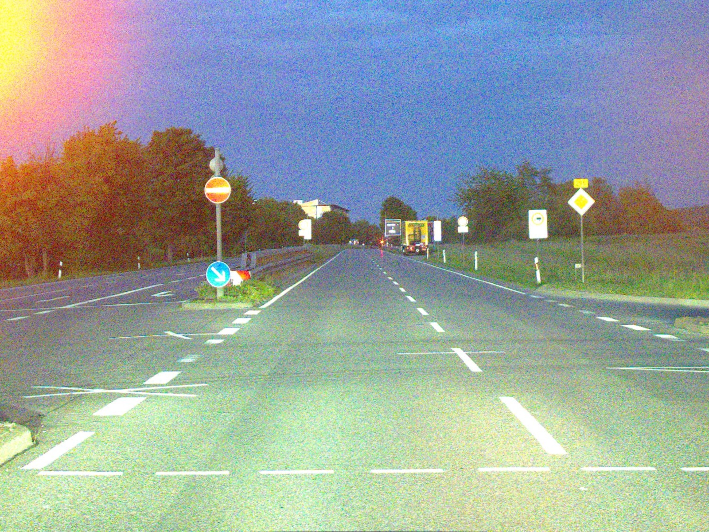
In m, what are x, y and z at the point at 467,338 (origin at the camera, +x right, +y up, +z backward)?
(1.77, -1.13, -23.74)

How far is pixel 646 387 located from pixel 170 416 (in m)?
5.48

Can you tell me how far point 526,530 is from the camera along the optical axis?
26.2ft

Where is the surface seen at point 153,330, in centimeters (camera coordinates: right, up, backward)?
(-346, -111, -2612)

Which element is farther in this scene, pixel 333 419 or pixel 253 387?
pixel 253 387

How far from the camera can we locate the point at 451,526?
817 cm

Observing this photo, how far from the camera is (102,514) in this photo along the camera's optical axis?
8.53 metres

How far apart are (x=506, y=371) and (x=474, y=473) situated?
8.20 metres

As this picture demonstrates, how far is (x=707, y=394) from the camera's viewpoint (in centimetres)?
1532

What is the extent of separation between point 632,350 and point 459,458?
11.5 meters

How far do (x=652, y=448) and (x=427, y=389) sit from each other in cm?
464

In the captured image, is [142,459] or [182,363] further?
[182,363]

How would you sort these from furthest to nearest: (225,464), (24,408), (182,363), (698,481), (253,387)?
1. (182,363)
2. (253,387)
3. (24,408)
4. (225,464)
5. (698,481)

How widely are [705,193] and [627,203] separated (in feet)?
7.62

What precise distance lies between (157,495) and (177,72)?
2652 cm

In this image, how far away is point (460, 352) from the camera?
68.5 ft

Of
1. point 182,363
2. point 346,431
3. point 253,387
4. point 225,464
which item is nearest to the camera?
point 225,464

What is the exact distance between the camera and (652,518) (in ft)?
27.4

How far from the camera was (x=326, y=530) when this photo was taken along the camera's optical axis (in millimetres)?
8057

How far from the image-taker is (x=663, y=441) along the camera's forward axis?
459 inches

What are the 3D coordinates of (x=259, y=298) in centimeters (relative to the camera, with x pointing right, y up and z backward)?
(-215, -73, -3427)

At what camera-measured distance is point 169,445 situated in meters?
11.5

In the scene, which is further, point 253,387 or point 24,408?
point 253,387
